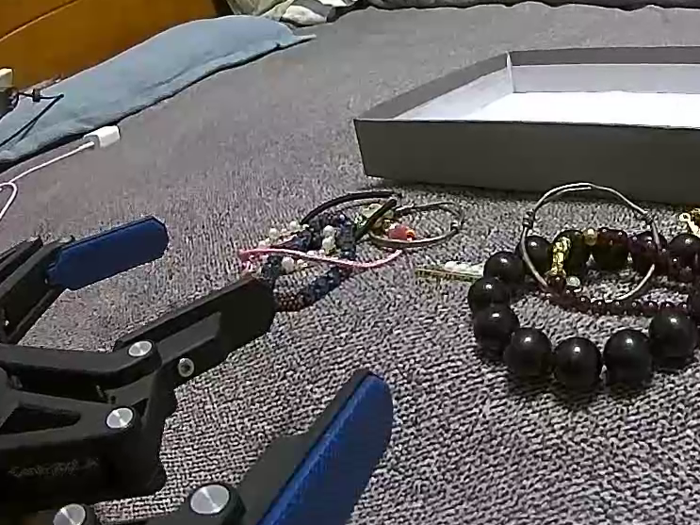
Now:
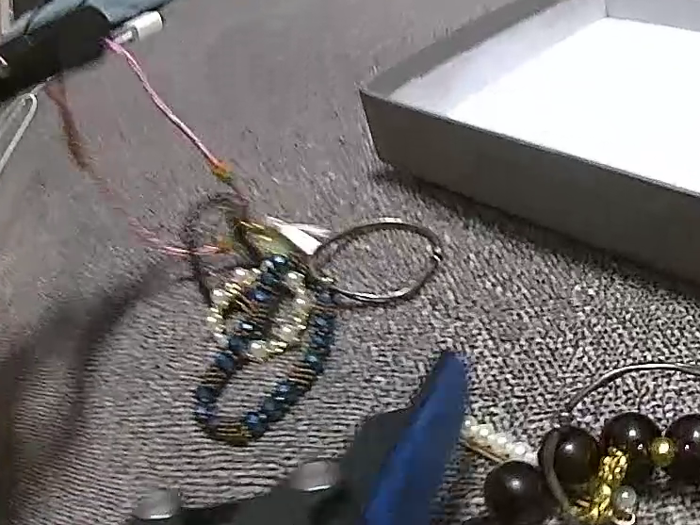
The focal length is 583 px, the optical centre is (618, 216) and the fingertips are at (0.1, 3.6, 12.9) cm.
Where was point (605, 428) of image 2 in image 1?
[555, 238]
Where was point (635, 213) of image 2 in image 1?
[555, 152]
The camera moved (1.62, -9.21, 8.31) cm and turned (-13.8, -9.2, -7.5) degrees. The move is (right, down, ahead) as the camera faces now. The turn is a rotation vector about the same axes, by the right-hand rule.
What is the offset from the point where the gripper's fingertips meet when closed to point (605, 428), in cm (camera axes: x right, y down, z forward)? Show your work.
In image 1: (555, 238)
Lens distortion: small
Without the rotation = (555, 238) rotated by (13.8, 9.2, 7.5) degrees = (656, 94)
Disparity in y = 94 - 428 = -334 px
Pixels from centre = 94 - 216 = -122 px
Depth = (focal length * move down - pixels from centre * move ahead) / disparity = (583 * (-9.21) - (-122) * 8.31) / (-334) = (-5369.43 - (-1013.82)) / (-334) = -4355.61 / (-334) = 13.0 cm
Right of the camera: about -0.3 cm
Down from the camera: about 5.0 cm
Offset = (right, down, depth) - fingertips = (-0.3, 5.0, 13.0) - (0.1, 3.6, 12.9) = (-0.4, 1.4, 0.1) cm
Is that point where the fingertips would close? maybe
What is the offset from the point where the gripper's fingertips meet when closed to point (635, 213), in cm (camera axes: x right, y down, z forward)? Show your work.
In image 1: (555, 152)
Lens distortion: small
Without the rotation = (555, 152) rotated by (13.8, 9.2, 7.5) degrees = (667, 2)
Disparity in y = 2 - 213 = -211 px
Pixels from centre = 2 - 216 = -214 px
Depth = (focal length * move down - pixels from centre * move ahead) / disparity = (583 * (-9.21) - (-214) * 8.31) / (-211) = (-5369.43 - (-1778.34)) / (-211) = -3591.09 / (-211) = 17.0 cm
Right of the camera = (x - centre x) * depth / focal length = (635 - 618) * 17.0 / 583 = 0.5 cm
Down from the camera = (y - centre y) * depth / focal length = (213 - 216) * 17.0 / 583 = -0.1 cm
Offset = (right, down, depth) - fingertips = (0.5, -0.1, 17.0) - (0.1, 3.6, 12.9) = (0.4, -3.7, 4.1) cm
Is that point where the fingertips would close? no
